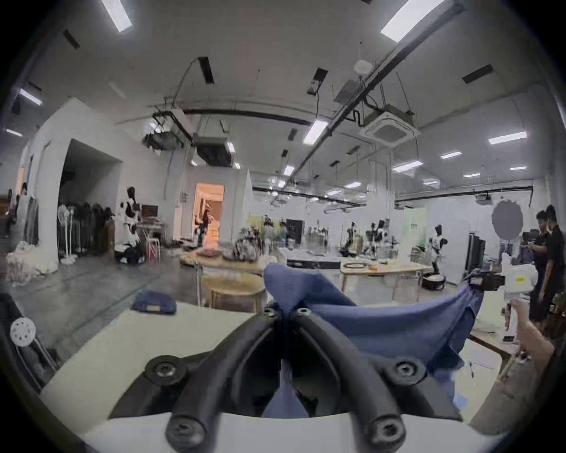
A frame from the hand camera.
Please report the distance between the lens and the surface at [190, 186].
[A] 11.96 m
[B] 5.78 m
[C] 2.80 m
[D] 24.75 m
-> B
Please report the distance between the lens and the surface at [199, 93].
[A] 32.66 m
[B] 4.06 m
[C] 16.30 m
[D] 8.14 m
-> B
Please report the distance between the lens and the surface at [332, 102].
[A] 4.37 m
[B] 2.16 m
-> A
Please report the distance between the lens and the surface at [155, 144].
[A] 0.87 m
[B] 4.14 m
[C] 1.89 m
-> B
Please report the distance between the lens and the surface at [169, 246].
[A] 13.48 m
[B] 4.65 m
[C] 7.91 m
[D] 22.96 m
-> B
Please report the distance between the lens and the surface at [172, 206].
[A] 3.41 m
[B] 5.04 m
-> B
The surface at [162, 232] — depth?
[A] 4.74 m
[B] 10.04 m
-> A
